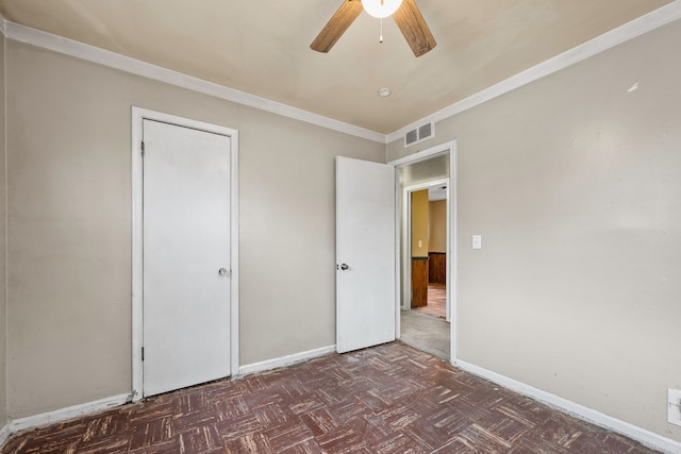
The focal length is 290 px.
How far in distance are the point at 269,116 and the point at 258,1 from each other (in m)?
1.24

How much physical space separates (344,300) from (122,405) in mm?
2000

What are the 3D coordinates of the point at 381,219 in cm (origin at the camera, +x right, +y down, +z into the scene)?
(49, -9, 343)

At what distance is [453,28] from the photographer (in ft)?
5.98

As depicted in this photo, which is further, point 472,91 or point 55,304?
point 472,91

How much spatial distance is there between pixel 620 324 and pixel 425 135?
88.8 inches

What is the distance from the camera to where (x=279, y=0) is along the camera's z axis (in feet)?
5.30

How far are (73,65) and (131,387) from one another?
7.73 feet

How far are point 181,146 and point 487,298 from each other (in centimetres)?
293

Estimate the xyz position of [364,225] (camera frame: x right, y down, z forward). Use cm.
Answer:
(27, -1, 330)

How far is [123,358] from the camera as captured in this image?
2.14m

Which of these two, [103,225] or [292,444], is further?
[103,225]

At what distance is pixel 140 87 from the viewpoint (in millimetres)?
2240

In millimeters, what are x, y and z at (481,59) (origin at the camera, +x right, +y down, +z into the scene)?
(1039, -1239, 2135)

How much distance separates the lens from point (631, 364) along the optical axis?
1.82 metres

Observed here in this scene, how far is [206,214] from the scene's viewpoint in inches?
97.6

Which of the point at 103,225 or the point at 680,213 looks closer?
the point at 680,213

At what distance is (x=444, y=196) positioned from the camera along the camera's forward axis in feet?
25.8

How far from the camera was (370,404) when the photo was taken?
2180 millimetres

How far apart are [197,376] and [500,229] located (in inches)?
112

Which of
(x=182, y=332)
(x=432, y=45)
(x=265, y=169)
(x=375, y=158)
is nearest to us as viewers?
(x=432, y=45)

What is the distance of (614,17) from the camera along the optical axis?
1753 millimetres

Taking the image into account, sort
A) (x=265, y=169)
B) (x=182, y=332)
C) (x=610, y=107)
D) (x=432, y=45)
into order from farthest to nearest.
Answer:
(x=265, y=169)
(x=182, y=332)
(x=610, y=107)
(x=432, y=45)
